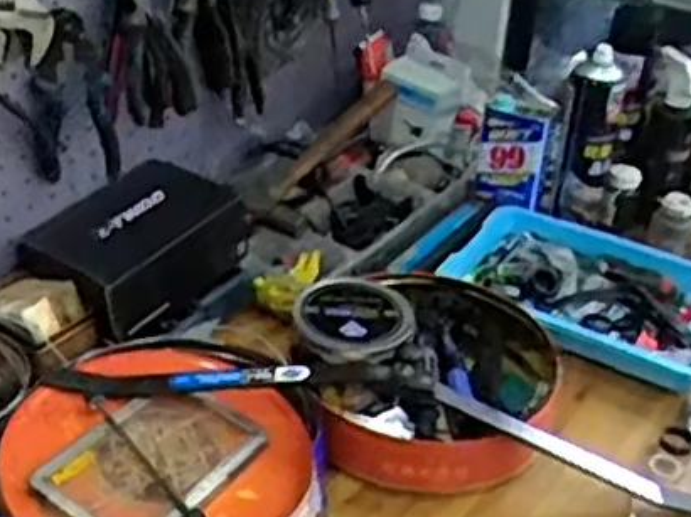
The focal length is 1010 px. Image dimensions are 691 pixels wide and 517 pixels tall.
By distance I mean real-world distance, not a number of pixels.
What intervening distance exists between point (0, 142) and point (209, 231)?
259 mm

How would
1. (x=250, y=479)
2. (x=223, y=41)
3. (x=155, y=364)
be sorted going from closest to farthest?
(x=250, y=479)
(x=155, y=364)
(x=223, y=41)

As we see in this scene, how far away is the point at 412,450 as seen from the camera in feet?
3.141

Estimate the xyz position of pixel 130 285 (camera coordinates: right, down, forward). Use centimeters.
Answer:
(-21.7, 2.7, 100.3)

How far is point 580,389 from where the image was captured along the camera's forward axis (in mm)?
1121

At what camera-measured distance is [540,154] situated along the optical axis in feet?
4.307

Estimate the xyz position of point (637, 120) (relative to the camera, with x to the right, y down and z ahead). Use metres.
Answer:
(0.391, -0.186, 1.382)

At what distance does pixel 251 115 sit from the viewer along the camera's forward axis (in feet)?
4.106

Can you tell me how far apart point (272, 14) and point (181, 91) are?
0.179 m

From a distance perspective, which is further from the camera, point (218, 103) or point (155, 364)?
point (218, 103)

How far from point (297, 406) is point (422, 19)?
66.3 cm

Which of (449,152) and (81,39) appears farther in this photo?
(449,152)

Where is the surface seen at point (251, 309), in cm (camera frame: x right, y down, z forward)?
(-11.3, 6.0, 120.3)

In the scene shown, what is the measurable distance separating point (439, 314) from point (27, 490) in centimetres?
52.2

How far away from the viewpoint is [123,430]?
2.986 feet

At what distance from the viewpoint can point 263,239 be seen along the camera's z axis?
1266 millimetres

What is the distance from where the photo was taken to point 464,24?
1.535m

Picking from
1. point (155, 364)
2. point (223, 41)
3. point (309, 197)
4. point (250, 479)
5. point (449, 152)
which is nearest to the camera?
point (250, 479)

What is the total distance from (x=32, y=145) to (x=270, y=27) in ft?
1.156

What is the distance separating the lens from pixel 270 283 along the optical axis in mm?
1171

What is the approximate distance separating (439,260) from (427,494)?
410 millimetres

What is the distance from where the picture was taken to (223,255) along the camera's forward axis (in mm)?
1171

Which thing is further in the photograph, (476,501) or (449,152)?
(449,152)
